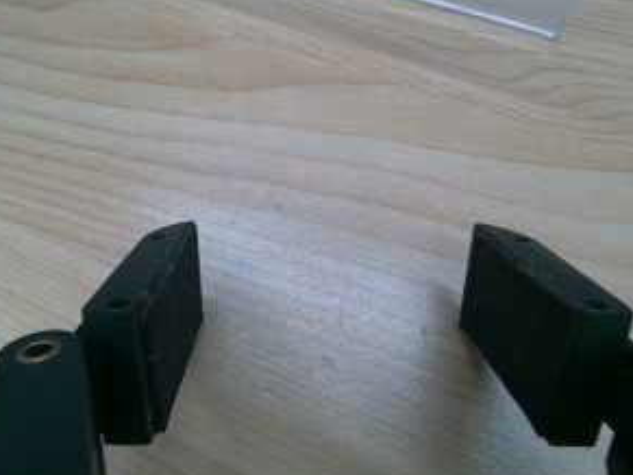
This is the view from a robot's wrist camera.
the spot at column 479, row 293 depth estimate: 9.0 centimeters
the spot at column 88, row 256 depth estimate: 11.0 centimeters
the spot at column 525, row 471 depth estimate: 9.1 centimeters
the spot at column 381, row 31 depth estimate: 15.3 centimeters
the spot at column 272, row 123 depth estimate: 13.2 centimeters
the spot at column 331, row 107 depth estimate: 13.6 centimeters
sensor-to-spot at column 309, row 258 distance: 11.2 centimeters
straight-line distance the spot at column 479, row 293 to the spot at column 309, row 258: 3.9 centimeters
